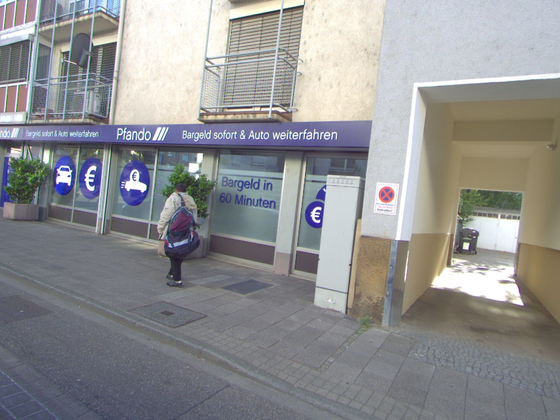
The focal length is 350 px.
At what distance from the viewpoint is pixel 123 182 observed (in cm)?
975

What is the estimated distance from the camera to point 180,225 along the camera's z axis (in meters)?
5.25

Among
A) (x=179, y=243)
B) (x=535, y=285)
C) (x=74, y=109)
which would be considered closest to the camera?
(x=179, y=243)

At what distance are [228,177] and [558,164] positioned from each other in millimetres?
7254

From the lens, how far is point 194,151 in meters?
9.32

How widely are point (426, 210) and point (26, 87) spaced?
12.2m

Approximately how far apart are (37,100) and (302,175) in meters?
9.14

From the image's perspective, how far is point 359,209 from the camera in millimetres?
4919

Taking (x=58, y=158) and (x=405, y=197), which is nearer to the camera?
(x=405, y=197)

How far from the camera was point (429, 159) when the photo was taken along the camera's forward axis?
19.4 feet

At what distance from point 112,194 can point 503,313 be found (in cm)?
982

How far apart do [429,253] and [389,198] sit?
127 inches

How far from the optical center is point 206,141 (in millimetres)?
7537

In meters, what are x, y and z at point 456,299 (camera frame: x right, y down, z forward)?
(3.58, 1.74, 6.78)

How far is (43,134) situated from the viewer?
1087 centimetres

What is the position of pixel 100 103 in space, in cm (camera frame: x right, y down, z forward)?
(-493, -281, 986)

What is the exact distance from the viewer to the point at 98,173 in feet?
33.7

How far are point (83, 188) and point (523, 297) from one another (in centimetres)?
1224

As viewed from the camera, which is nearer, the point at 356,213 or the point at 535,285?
the point at 356,213

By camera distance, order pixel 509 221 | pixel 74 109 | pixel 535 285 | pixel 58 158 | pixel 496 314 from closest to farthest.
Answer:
pixel 496 314, pixel 535 285, pixel 74 109, pixel 58 158, pixel 509 221

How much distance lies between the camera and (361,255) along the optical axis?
183 inches

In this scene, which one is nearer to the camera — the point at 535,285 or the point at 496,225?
the point at 535,285

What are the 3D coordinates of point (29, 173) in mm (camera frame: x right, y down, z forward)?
(-7768, -1084, 11165)
